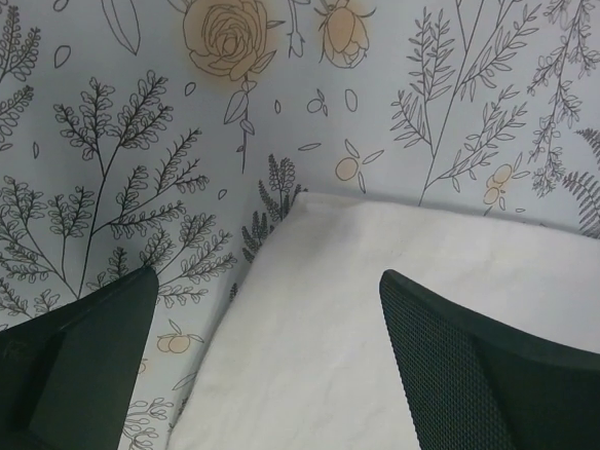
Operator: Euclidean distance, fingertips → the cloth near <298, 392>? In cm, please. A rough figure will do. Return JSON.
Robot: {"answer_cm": 8}
